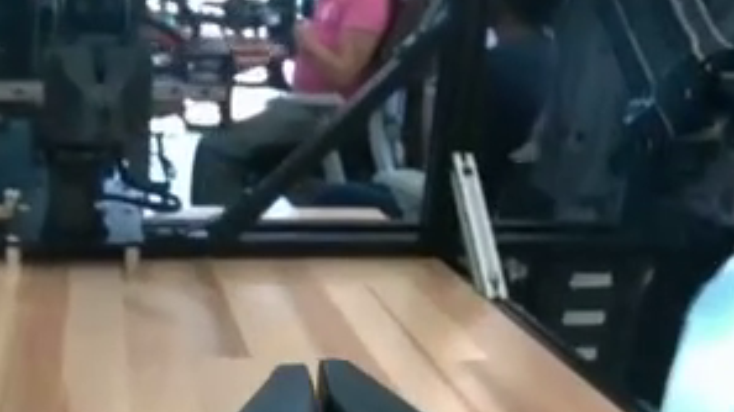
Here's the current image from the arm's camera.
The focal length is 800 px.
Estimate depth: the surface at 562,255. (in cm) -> 89.6 cm
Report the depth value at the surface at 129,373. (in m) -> 0.515 m
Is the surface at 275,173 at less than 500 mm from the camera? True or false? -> false
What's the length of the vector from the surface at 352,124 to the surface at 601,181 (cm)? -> 32.7 cm
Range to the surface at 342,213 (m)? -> 0.912 m
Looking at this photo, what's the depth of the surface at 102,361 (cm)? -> 52.5 cm
